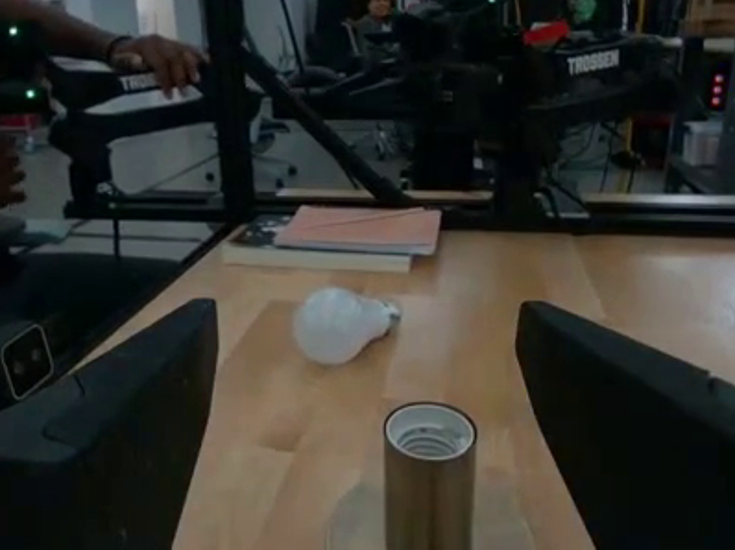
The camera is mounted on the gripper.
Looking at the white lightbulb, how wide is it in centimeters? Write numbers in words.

six centimetres

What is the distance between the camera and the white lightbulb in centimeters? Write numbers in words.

forty-five centimetres

